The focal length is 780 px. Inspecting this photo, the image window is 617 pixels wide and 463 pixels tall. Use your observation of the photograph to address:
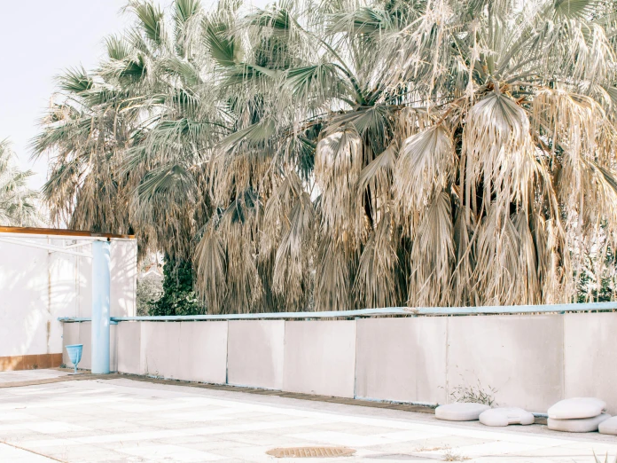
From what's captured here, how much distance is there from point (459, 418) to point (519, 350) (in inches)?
44.8

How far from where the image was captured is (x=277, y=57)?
602 inches

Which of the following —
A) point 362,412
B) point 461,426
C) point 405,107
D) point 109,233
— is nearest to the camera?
point 461,426

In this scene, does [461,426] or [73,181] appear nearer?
[461,426]

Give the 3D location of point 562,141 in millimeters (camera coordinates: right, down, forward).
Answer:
(3878, -1374, 11938)

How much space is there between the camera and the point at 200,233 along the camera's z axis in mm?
18379

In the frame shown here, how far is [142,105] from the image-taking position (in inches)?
762

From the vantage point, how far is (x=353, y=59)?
13.9 meters

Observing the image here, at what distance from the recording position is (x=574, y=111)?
436 inches

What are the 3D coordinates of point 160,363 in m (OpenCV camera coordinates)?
(-3.13, 2.78, 16.34)

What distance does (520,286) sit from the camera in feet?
36.8

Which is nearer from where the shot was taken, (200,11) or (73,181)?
(200,11)

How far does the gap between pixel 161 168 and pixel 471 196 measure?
7853 millimetres

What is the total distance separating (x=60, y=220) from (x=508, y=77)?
14.7 m

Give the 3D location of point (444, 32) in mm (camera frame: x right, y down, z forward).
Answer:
(2066, -3023, 11843)

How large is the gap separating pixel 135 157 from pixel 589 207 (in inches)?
420

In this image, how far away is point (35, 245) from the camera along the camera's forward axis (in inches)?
718

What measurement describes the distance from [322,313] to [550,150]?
4627 mm

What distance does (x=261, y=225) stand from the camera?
1605cm

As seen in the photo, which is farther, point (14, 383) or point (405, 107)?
point (14, 383)

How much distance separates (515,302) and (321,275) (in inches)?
159

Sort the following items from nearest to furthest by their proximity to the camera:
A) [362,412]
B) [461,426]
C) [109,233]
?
[461,426] < [362,412] < [109,233]

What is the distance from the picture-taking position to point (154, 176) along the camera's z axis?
17550 millimetres
